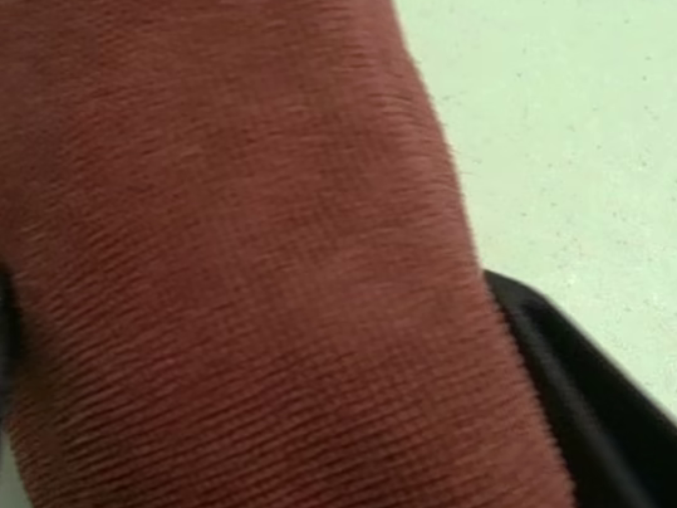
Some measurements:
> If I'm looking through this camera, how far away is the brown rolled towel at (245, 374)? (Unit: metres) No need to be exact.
0.09 metres
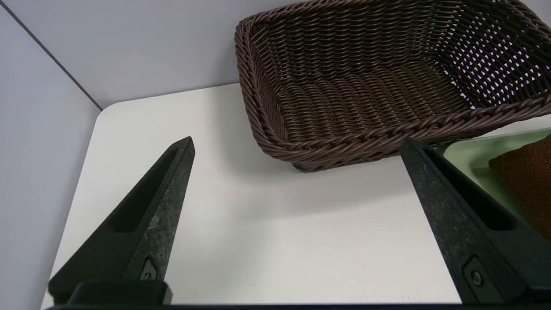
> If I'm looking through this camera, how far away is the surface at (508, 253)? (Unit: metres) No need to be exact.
0.07 metres
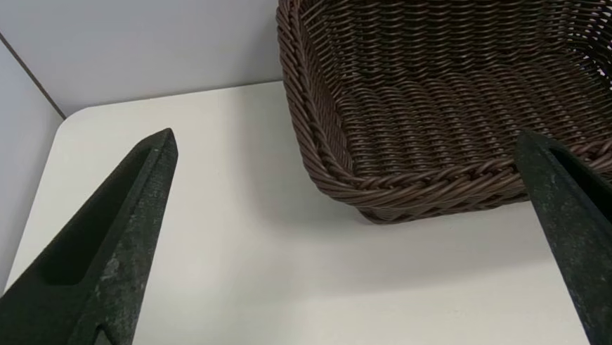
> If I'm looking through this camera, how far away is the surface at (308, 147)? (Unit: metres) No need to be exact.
0.25 metres
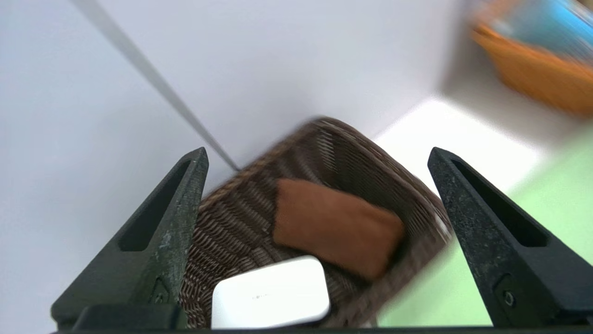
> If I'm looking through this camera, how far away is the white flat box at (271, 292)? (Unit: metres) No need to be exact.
0.30 metres
